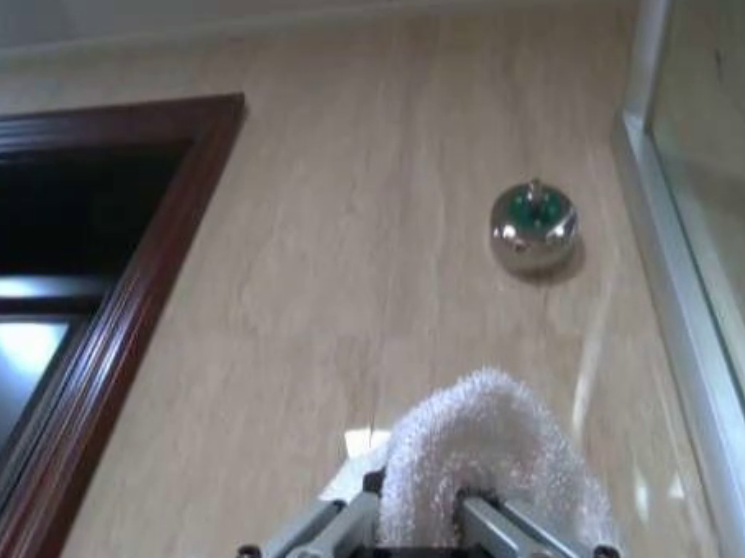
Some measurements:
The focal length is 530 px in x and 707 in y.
(1) Give me the depth of the chrome wall hook at (532, 227). Report lengths in meters. Leave out the unit.
Solution: 0.519
(2) Could you tell me whether the chrome wall hook at (532, 227) would fit into a gap 0.03 meters wide? Return a boolean.
Solution: False
